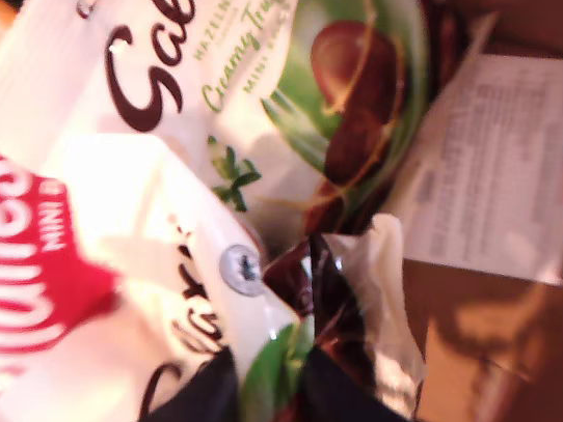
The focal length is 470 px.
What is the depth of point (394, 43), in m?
0.139
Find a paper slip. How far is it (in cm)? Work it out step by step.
Pixel: (497, 209)
Edge pixels: (483, 271), (520, 58)
Size in pixels = sqrt((520 - 483)^2 + (271 - 58)^2) = 216 px
True size: about 7.9 cm
Depth = focal length * true size / size in pixels = 470 * 7.9 / 216 = 17.2 cm
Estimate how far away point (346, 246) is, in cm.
13.2
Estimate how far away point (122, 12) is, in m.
0.138
